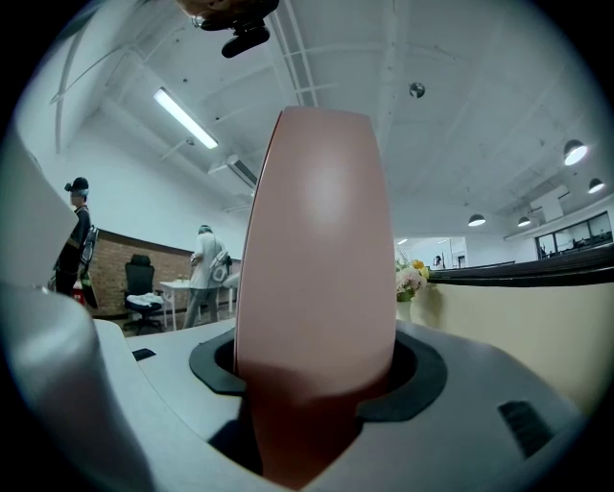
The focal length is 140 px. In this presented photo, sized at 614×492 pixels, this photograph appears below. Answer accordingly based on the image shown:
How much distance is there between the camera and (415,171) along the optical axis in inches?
118.31

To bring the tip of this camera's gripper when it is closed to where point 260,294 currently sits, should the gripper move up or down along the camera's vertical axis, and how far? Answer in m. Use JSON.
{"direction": "up", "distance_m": 0.032}

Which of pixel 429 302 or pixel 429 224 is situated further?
pixel 429 224

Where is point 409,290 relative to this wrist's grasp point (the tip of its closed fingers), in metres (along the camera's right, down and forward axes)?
(0.295, 0.085, 0.274)

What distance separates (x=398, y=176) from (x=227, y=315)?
5.433 meters

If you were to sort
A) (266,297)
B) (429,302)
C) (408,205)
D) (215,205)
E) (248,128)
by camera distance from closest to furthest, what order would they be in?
(266,297)
(429,302)
(248,128)
(215,205)
(408,205)

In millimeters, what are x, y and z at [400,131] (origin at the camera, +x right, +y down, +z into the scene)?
(1651, -2162, 2081)

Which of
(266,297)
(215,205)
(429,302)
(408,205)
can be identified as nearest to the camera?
(266,297)

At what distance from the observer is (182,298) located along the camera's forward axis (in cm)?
248.7

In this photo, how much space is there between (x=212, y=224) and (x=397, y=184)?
5163 mm

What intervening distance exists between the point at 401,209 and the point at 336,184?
5022 millimetres

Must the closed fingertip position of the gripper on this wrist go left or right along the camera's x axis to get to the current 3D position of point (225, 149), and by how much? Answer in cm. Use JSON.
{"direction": "left", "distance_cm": 171.3}

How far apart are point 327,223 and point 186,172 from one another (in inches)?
160.85

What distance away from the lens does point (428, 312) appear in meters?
0.390

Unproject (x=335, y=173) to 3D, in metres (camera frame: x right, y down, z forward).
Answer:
(0.012, -0.038, 0.072)

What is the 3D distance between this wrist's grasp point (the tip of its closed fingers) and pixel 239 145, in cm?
331.4

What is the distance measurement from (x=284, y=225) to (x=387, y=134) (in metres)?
3.266

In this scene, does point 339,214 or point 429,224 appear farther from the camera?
point 429,224

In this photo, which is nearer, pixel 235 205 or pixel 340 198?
pixel 340 198

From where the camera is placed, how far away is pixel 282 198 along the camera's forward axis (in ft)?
0.219

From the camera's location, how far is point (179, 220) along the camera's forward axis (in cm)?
245.6

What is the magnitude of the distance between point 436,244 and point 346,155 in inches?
236.03

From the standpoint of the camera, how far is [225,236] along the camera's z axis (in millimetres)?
3742

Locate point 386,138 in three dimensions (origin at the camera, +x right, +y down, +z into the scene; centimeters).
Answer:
(141.7, -207.4, 228.3)

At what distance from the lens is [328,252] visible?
6.2 cm

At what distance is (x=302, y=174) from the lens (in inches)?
2.79

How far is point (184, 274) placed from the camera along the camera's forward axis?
2.533m
